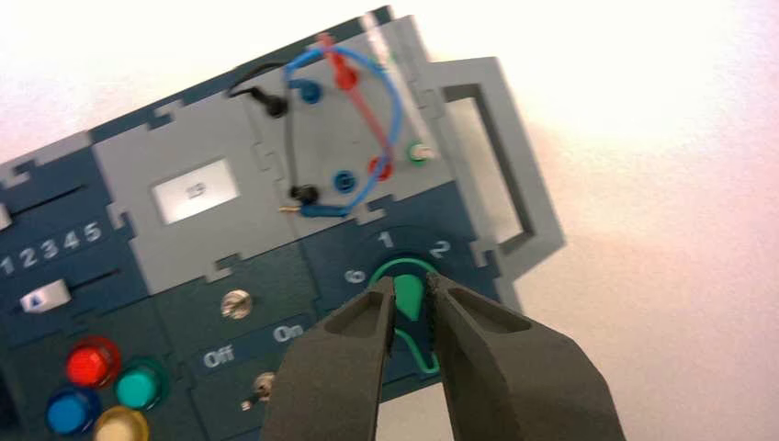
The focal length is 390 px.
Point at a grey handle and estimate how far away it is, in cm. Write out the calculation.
Position in the image: (468, 78)
Edges: (461, 61), (537, 263)
Apparent size = √((537 - 461)² + (263 - 61)²) = 216 px
Actual size ≈ 12.3 cm
Depth = focal length · actual size / apparent size = 390 · 12.3 / 216 = 22.2 cm
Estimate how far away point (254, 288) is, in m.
0.232
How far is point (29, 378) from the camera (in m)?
0.241
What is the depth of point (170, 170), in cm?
23.2
